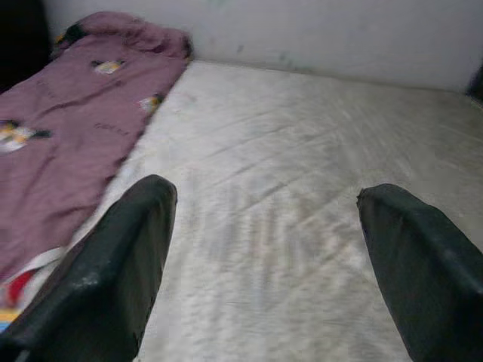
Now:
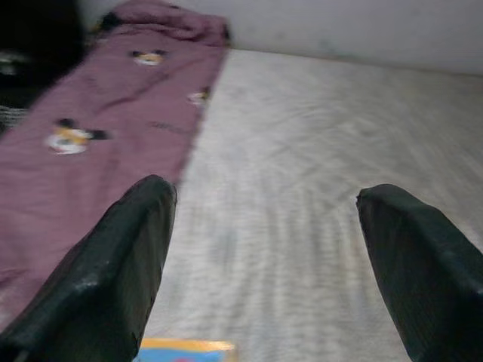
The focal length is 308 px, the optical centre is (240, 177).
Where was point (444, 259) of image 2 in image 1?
on the gripper
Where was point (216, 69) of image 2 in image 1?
[171, 78]
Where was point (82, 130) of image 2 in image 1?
[25, 130]
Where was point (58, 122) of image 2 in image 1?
[4, 122]
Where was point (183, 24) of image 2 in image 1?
[144, 36]
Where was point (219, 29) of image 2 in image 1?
[179, 41]
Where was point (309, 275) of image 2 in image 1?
[218, 261]
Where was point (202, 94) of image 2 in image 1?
[153, 100]
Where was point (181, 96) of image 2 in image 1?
[131, 101]
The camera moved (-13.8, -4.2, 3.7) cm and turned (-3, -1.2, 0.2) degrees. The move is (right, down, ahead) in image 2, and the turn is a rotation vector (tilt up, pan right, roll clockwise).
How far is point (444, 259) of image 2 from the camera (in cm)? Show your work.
Match in image 1: it moves with the camera, so can't triangulate
Depth by eye: about 6.1 cm
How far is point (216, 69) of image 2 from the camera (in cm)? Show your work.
Match in image 1: (171, 78)
Lens distortion: small
With the camera's turn undone = (171, 78) rotated by (3, 1.2, -0.2) degrees = (176, 61)
Shift in x = 176 - 216 = -40 px
Pixels from centre = 176 - 240 = -64 px
Depth = (focal length * move right - pixels from centre * move ahead) / shift = (308 * (-13.8) - (-64) * 3.7) / (-40) = (-4250.4 - (-236.8)) / (-40) = -4013.6 / (-40) = 100.3 cm
